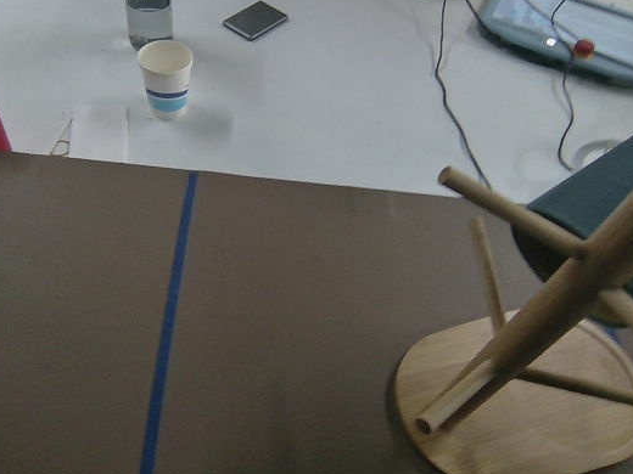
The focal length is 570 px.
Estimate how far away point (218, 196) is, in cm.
60.9
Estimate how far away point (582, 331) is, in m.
0.534
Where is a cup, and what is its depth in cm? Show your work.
Location: (166, 58)
Edge pixels: (165, 40), (165, 119)
Size in the image = 119 - 40 = 79 px
True size ≈ 9.8 cm
Depth = focal length * true size / size in the image = 570 * 9.8 / 79 = 70.7 cm
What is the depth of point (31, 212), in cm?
56.0
